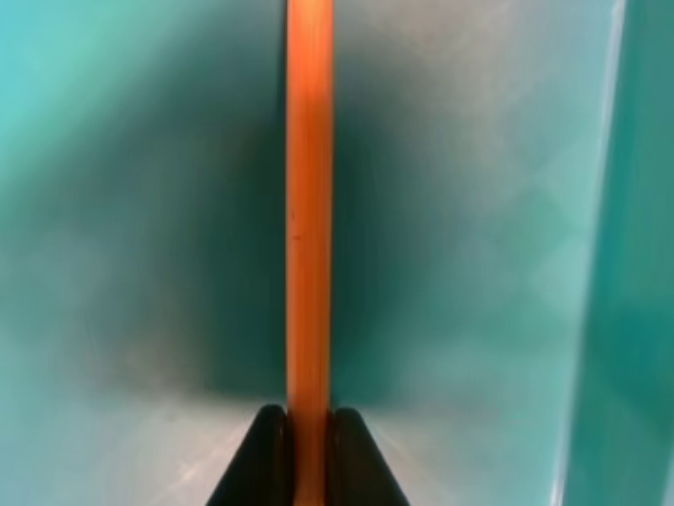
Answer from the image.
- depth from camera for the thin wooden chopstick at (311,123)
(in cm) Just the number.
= 9.3
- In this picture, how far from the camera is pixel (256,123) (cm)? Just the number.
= 9.4
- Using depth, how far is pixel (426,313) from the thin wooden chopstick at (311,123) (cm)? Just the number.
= 3.8
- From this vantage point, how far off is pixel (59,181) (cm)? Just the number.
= 9.6
